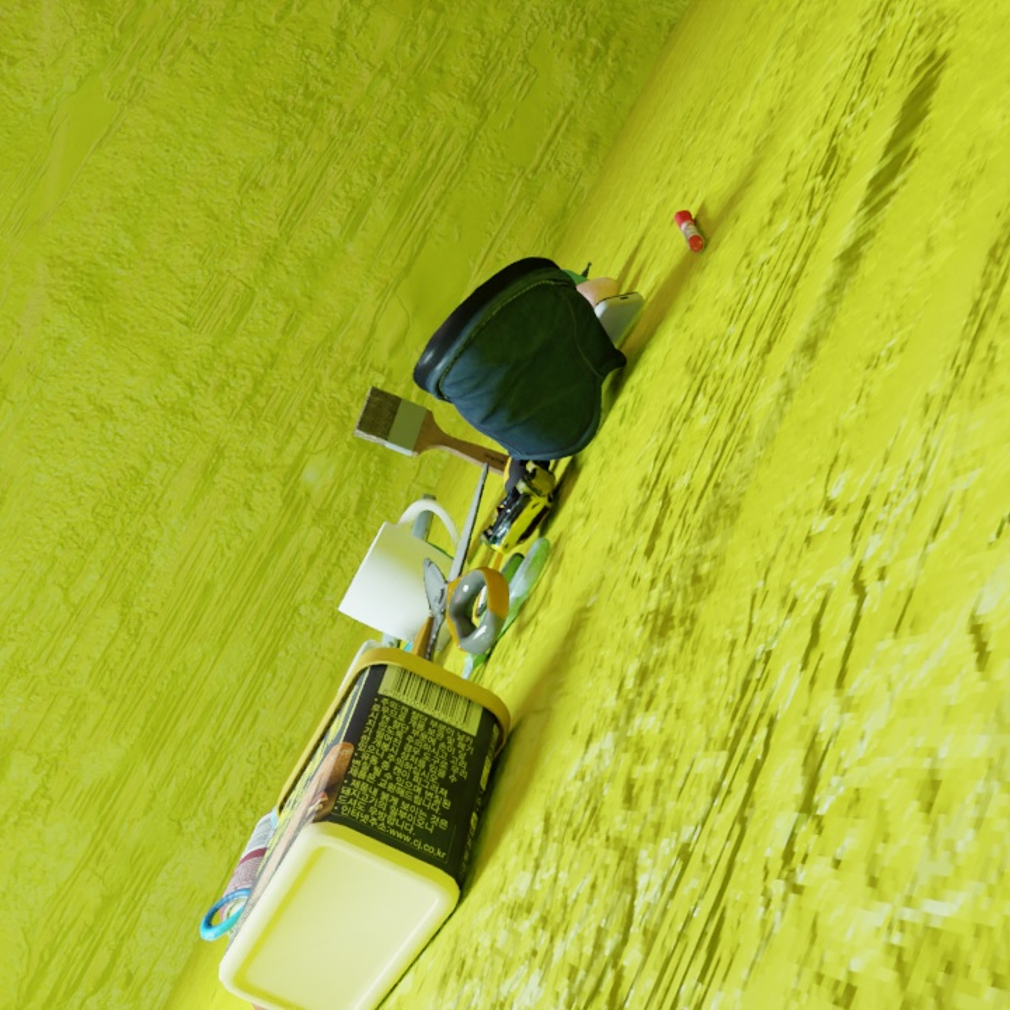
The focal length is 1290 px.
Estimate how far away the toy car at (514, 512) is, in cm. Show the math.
Edge pixels: (541, 462), (503, 551)
True size across the view: about 6.2 cm
Apparent size = sqrt((541 - 503)^2 + (551 - 462)^2) = 97 px
Distance from the camera = focal length * true size / apparent size = 1290 * 6.2 / 97 = 82.5 cm
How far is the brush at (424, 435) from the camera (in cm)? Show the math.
Edge pixels: (362, 409), (507, 465)
True size across the view: about 11.6 cm
Apparent size = sqrt((507 - 362)^2 + (465 - 409)^2) = 155 px
Distance from the camera = focal length * true size / apparent size = 1290 * 11.6 / 155 = 96.5 cm
